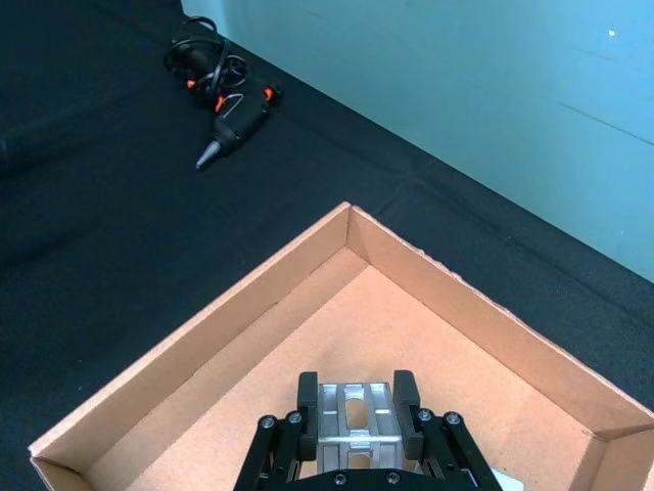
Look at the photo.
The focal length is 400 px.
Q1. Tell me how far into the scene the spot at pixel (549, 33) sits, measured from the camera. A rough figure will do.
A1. Roughly 47 cm.

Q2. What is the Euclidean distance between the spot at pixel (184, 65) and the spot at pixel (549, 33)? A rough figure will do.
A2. Roughly 42 cm.

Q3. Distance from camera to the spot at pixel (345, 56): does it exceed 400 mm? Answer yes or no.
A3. Yes.

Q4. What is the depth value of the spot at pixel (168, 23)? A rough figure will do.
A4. Roughly 47 cm.

